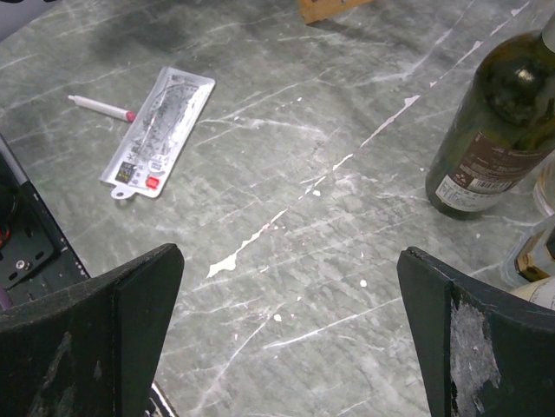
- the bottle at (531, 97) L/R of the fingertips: Right
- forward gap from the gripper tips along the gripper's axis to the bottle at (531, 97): 0.114 m
